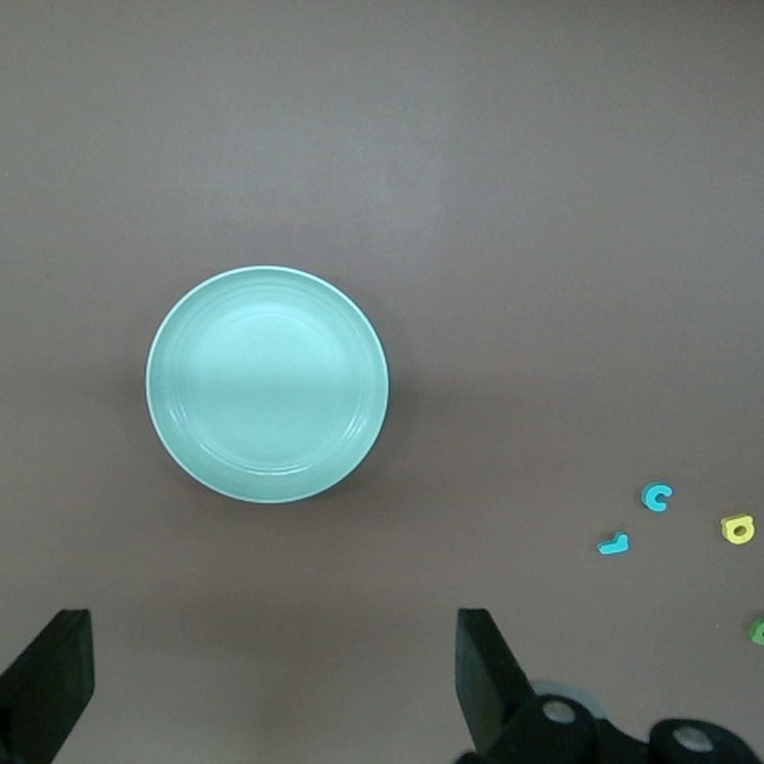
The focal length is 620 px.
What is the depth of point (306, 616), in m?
0.57
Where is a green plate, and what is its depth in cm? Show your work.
Location: (266, 362)
Edges: (147, 384), (387, 384)
Span in the image = 387 - 147 = 240 px
Actual span ~ 19.8 cm
Distance from the camera = focal length * actual span / span in the image = 620 * 19.8 / 240 = 51.1 cm
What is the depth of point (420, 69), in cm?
48.1
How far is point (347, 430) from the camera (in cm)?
52.8
